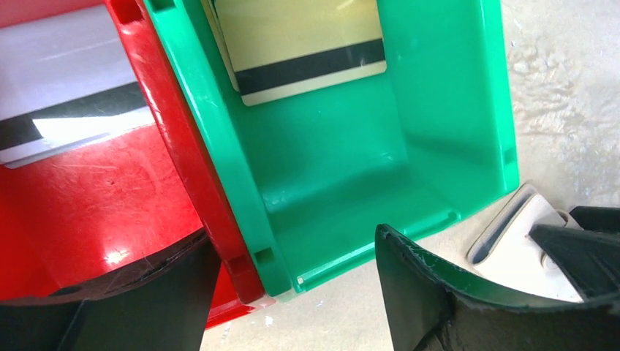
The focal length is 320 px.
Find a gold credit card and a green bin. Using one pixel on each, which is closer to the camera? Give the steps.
Gold credit card: pixel (302, 45), depth ≈ 17.5 cm
Green bin: pixel (384, 148), depth ≈ 20.2 cm
Depths: 17.5 < 20.2
Closer: gold credit card
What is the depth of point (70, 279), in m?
0.176
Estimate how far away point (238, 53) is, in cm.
16.6
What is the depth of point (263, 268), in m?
0.121
